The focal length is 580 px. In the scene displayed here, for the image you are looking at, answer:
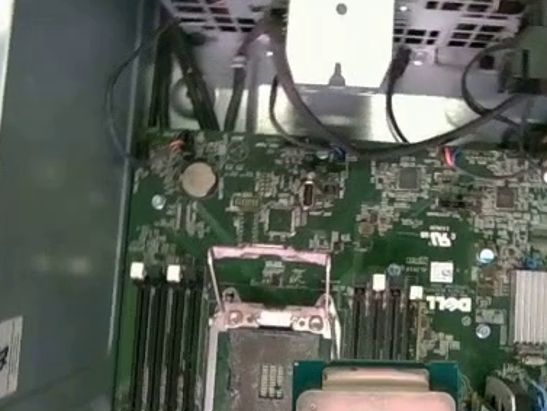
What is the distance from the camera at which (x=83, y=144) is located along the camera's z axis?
28.5cm

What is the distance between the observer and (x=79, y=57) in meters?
0.27

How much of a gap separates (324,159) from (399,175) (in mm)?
46

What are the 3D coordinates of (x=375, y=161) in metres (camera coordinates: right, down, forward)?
(0.060, -0.026, 0.338)

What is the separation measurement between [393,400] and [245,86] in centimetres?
25.6

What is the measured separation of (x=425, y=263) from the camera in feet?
1.08

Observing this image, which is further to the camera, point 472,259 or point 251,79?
point 251,79

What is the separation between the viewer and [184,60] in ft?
1.19

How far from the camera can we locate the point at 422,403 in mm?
146

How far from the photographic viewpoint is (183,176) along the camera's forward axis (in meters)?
0.34

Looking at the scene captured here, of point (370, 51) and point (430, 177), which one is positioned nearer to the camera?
point (370, 51)

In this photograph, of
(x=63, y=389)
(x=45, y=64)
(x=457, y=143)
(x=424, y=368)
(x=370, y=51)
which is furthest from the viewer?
(x=457, y=143)

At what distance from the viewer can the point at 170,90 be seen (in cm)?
37.1

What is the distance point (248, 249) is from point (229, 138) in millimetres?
66

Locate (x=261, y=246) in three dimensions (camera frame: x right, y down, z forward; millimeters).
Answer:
(-6, 24, 341)

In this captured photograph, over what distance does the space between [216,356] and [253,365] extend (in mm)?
22

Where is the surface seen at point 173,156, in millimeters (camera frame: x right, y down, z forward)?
(-58, -29, 350)

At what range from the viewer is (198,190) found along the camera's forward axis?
34.2 cm

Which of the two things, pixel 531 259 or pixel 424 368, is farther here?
pixel 531 259

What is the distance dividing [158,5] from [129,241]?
147mm

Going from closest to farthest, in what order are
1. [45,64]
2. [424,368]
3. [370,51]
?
1. [424,368]
2. [45,64]
3. [370,51]

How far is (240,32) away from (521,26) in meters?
0.17

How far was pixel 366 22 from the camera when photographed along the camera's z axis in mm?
261
